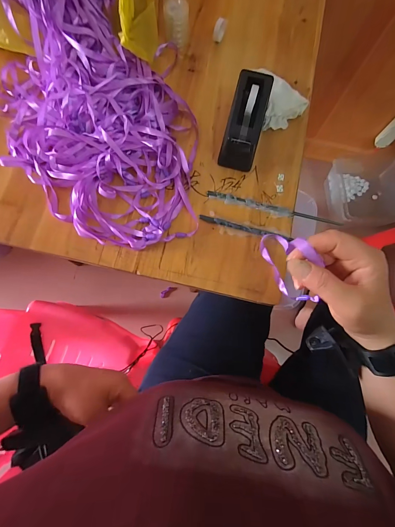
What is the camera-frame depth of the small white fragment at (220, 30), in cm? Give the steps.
Edges: (222, 17), (216, 43)
Real size parallel to the image plane ~ 5.3 cm
Size in the image = sqrt((222 - 216)**2 + (43 - 17)**2) = 27 px
Focal length ~ 260 px
Distance = focal length * real size / size in the image = 260 * 5.3 / 27 = 51.0 cm
